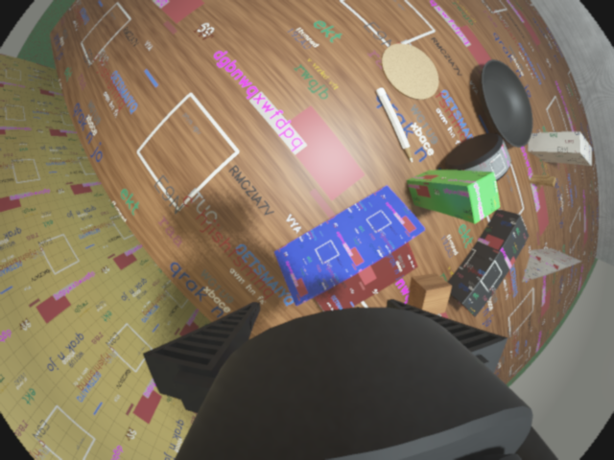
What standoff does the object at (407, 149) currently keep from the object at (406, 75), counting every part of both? Around 1.7 cm.
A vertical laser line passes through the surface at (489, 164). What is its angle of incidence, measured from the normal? Around 27°.
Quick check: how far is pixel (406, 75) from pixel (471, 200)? Around 18.4 cm.
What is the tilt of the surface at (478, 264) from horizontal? Around 90°.
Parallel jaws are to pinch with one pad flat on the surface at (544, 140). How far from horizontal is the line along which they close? Around 0°.
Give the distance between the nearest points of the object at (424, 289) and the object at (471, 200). Around 10.0 cm.
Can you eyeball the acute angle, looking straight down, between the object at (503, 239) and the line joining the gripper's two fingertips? Around 52°.
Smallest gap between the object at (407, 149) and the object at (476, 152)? Around 4.4 cm.
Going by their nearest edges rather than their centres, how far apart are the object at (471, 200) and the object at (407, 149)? Around 1.9 cm.
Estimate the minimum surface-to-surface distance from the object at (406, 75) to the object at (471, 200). Around 9.3 cm.
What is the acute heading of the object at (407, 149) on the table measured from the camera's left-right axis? Around 64°.
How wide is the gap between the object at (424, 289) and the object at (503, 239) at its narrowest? Around 2.0 cm.
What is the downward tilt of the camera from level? Around 76°.
